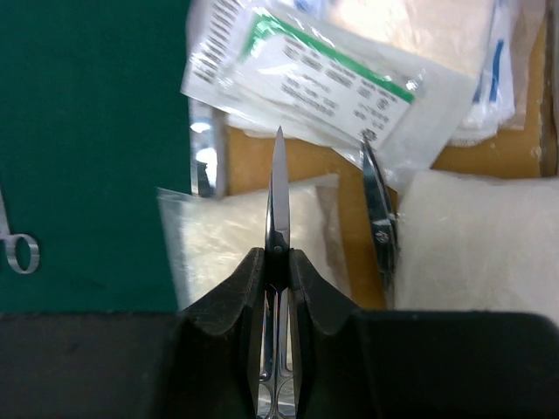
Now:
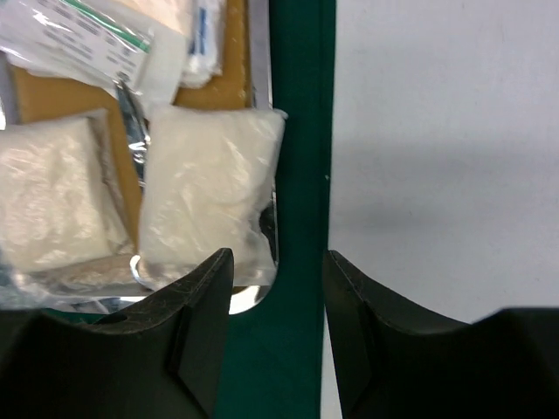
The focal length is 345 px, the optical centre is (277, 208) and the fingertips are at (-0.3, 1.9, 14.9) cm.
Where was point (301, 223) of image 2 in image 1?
out of view
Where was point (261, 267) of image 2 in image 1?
out of view
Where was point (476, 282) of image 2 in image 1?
out of view
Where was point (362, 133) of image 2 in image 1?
out of view
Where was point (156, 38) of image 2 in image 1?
[428, 85]
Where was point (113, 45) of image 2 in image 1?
[366, 98]
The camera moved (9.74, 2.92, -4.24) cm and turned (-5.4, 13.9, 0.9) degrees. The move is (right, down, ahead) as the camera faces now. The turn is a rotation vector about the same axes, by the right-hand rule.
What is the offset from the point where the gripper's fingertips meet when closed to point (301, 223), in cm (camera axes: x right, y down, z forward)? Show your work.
Same point in image 1: out of view, so can't triangulate
Depth: about 23.0 cm
Right of the camera = (x - centre x) * depth / focal length = (301 - 277) * 23.0 / 345 = 1.6 cm
Down from the camera = (y - centre y) * depth / focal length = (223 - 208) * 23.0 / 345 = 1.0 cm
Offset = (right, down, depth) - fingertips = (1.6, 1.0, 23.0) - (-0.3, 1.9, 14.9) = (1.9, -0.9, 8.1) cm
If I closed now, would that point be between the fingertips? no
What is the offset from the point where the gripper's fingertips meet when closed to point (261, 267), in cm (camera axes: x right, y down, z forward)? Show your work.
Same point in image 1: out of view, so can't triangulate
Depth: about 21.0 cm
Right of the camera = (x - centre x) * depth / focal length = (261 - 277) * 21.0 / 345 = -1.0 cm
Down from the camera = (y - centre y) * depth / focal length = (267 - 208) * 21.0 / 345 = 3.6 cm
Offset = (right, down, depth) - fingertips = (-1.0, 3.6, 21.0) - (-0.3, 1.9, 14.9) = (-0.7, 1.7, 6.1) cm
If I closed now, would that point be between the fingertips? no
